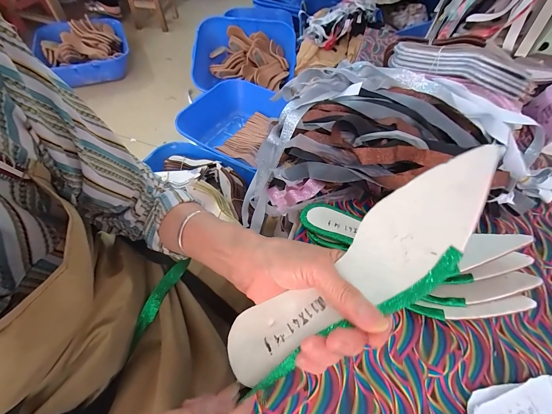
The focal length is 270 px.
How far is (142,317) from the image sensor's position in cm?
37.2

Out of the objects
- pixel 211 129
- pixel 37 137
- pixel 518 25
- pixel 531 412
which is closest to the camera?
pixel 37 137

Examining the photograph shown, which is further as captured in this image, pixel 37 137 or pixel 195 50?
pixel 195 50

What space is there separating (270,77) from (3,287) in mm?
1633

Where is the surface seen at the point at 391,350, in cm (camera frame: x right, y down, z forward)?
(13.5, 16.8, 31.1)

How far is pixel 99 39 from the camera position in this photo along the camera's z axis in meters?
1.575

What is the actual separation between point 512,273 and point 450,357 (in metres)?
0.122

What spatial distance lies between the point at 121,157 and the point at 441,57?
584 mm

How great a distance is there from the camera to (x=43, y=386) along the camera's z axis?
278 millimetres

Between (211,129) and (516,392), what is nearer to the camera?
(516,392)

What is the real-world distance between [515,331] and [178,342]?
442 millimetres

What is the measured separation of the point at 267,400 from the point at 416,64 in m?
0.622

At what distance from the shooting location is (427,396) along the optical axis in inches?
11.36

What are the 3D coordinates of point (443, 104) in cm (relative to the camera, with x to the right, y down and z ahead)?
(26.6, -16.2, 42.1)

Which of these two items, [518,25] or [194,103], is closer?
[518,25]

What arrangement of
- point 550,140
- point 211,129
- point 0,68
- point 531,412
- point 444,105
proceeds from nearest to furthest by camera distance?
1. point 0,68
2. point 531,412
3. point 444,105
4. point 550,140
5. point 211,129

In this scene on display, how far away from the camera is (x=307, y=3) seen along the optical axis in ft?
5.999

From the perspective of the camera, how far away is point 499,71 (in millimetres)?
475

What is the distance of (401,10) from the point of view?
1.750 metres

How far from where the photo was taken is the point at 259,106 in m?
1.503

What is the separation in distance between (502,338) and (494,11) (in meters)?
0.811

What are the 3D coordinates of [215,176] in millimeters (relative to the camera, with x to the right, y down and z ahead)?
(-258, -129, 1129)

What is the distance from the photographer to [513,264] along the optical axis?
31.2cm
